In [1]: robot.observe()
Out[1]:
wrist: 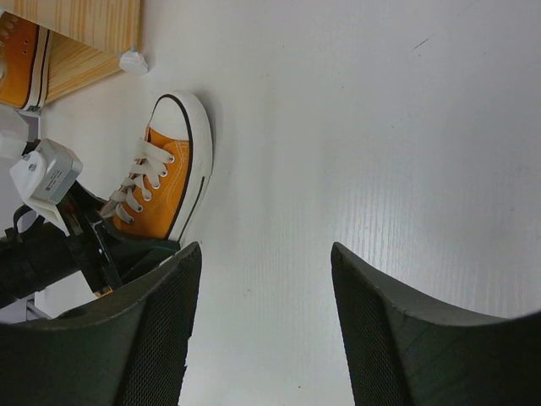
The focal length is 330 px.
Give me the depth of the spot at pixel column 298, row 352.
0.294 m
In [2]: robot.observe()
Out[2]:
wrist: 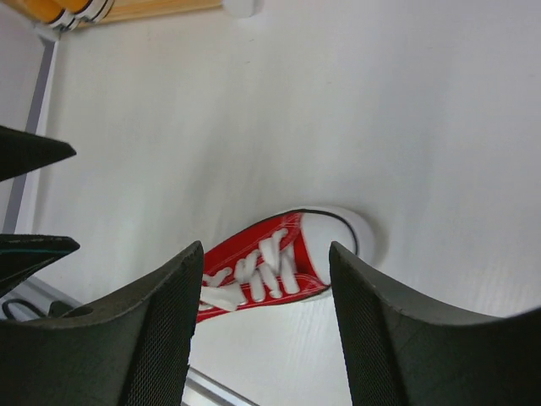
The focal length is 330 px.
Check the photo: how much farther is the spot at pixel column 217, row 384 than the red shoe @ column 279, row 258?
0.073 m
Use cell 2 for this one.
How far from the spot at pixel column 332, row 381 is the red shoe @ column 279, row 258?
0.131 m
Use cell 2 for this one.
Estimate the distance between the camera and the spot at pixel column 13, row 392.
0.043 m
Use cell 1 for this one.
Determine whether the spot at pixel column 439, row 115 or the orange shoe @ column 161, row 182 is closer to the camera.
the spot at pixel column 439, row 115
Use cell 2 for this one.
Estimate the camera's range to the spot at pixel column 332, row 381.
0.309 m
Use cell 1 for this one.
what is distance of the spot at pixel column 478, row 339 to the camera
0.046 m
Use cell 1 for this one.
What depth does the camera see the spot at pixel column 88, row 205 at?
0.310 m
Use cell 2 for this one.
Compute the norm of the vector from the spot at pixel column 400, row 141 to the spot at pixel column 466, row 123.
0.054 m
